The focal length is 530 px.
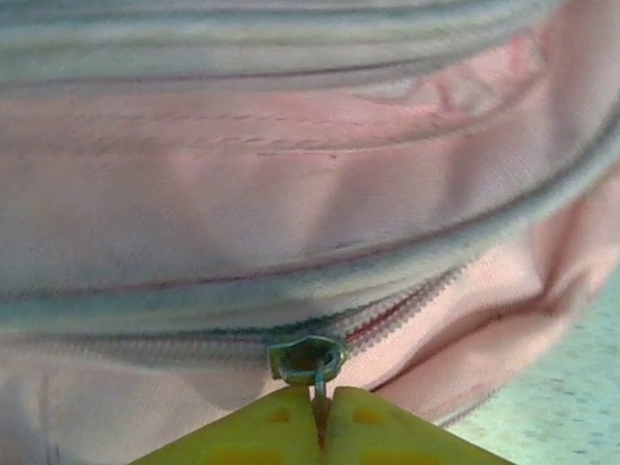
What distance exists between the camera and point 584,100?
0.802 feet

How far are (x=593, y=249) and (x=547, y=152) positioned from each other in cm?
5.1

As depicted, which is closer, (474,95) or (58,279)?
(58,279)

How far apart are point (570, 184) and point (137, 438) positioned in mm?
206

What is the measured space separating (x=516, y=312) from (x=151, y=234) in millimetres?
157

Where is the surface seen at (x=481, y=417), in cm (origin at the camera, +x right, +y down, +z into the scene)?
(7.5, 8.0, 22.8)

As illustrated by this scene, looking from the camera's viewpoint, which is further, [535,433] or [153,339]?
[535,433]

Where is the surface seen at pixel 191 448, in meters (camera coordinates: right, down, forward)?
(-0.016, 0.030, 0.073)

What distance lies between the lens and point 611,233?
0.799 ft

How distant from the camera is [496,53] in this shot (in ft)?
0.771

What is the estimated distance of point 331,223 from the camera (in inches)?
7.98

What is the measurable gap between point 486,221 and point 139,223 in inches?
5.35

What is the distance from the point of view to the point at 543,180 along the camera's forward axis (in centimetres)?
22.7

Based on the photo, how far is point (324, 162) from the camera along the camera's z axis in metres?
0.210

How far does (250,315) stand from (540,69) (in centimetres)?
17.6

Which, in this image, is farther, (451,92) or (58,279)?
(451,92)

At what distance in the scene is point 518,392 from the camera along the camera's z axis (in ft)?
0.764

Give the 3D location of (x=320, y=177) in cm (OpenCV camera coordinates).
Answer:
(0.4, -2.2, 20.8)

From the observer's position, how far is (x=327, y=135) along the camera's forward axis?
212 mm

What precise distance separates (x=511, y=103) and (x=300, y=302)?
135mm

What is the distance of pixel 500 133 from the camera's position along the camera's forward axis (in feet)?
0.758
